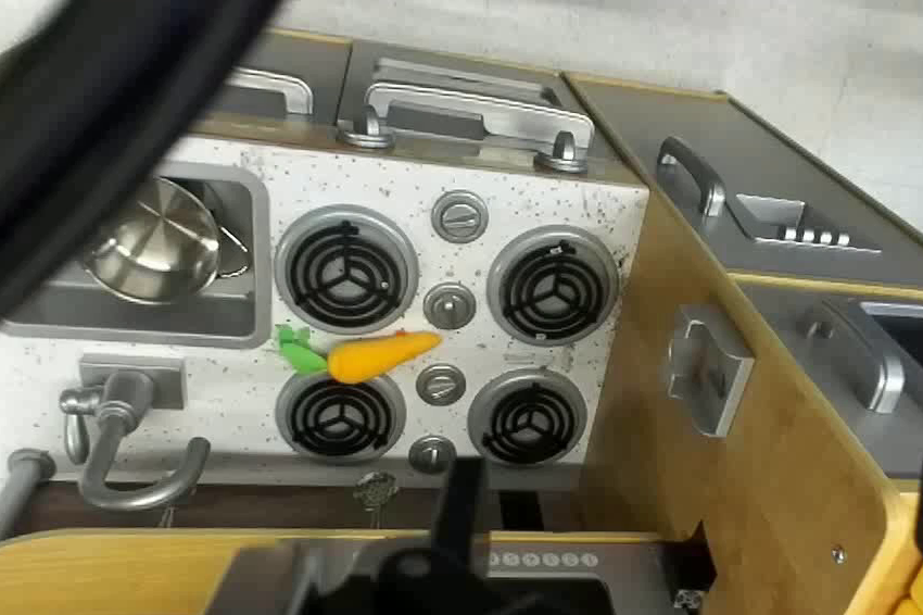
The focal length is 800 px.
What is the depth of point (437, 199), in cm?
73.9
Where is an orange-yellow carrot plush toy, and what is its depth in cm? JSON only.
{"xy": [382, 355], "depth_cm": 79.7}
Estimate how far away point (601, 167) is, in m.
0.79
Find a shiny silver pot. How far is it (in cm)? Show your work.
Pixel: (155, 245)
Edges: (123, 299), (203, 204)
Apparent size = √((203 - 123)² + (299 - 204)²) = 124 px
Real size ≈ 12.1 cm
Distance from the camera = focal length × real size / apparent size = 800 × 12.1 / 124 = 78.1 cm
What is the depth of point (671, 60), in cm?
106.6
